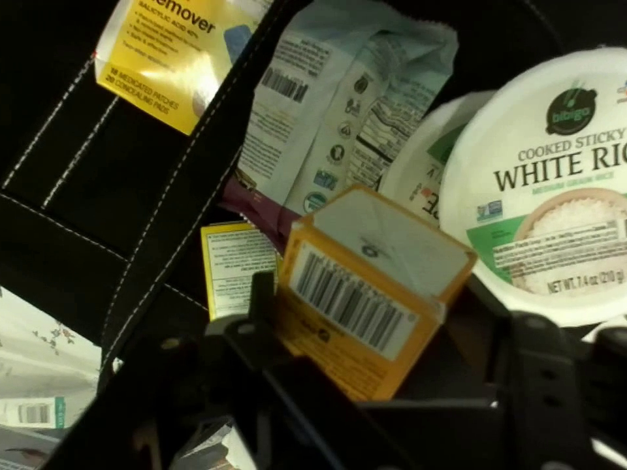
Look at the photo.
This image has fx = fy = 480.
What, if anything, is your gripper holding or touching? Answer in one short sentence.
My gripper appears to be holding a small orange box with a barcode on it.
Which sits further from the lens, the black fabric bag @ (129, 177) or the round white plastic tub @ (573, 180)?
The black fabric bag.
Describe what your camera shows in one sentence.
Dark gripper fingers are at a small orange box, with packaged goods including white rice bowls, a pale pouch and a yellow package around it on black fabric with white stitching.
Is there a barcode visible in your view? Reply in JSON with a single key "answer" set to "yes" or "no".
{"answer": "yes"}
